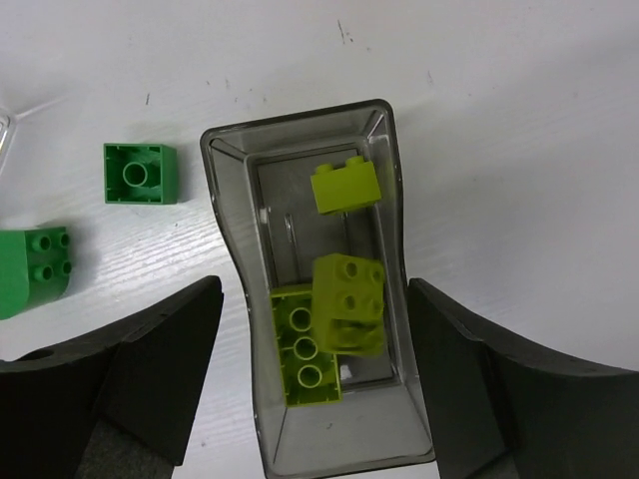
(1) Which sits further from the lens, the dark grey tub at pixel 299,119 or pixel 212,217?
Solution: pixel 212,217
(2) What's the camera's distance to pixel 518,402? Use metres.
Solution: 0.062 metres
(3) If I drew a straight line from pixel 427,381 to the dark grey tub at pixel 299,119, how long would it be? Use metres.
Solution: 0.109 metres
(4) What depth would a depth sensor at the camera report for pixel 375,329? Use metres.
Solution: 0.195 metres
(5) Ranking pixel 427,381 and pixel 456,170 by distance from the camera, which comes out farther?
Solution: pixel 456,170
